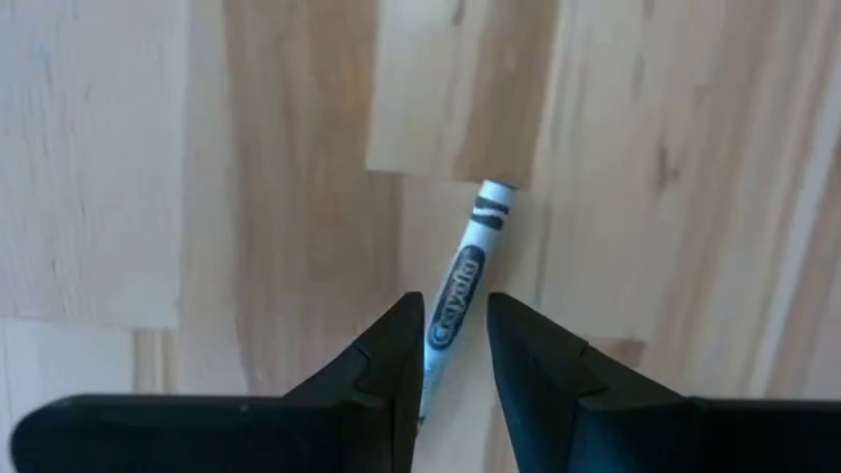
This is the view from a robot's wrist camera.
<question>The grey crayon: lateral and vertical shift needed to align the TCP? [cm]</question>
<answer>Shift it 0.0 cm right and 0.7 cm up.</answer>
